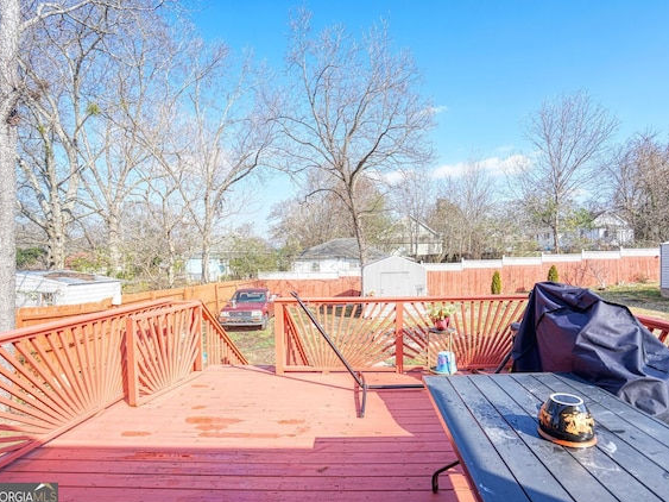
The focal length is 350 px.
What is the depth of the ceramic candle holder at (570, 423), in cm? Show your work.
Endpoints: (537, 421), (595, 422)
Actual size: about 20.6 cm
Size in the image = sqrt((595 - 537)^2 + (422 - 421)^2) = 58 px
Depth = focal length * actual size / size in the image = 350 * 20.6 / 58 = 124.3 cm
